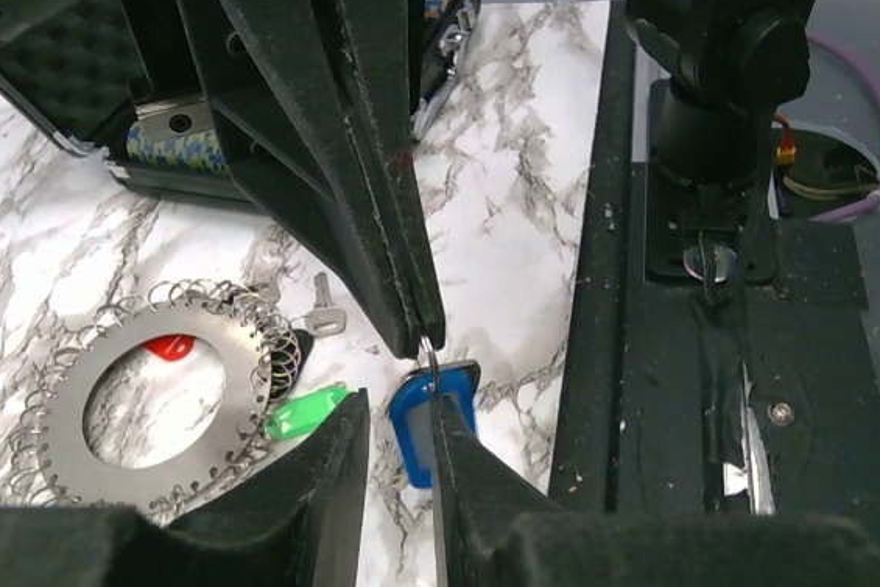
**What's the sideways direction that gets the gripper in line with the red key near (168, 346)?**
Left

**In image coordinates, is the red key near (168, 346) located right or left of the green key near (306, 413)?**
Left

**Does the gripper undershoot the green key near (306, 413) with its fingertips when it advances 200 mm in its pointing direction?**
No

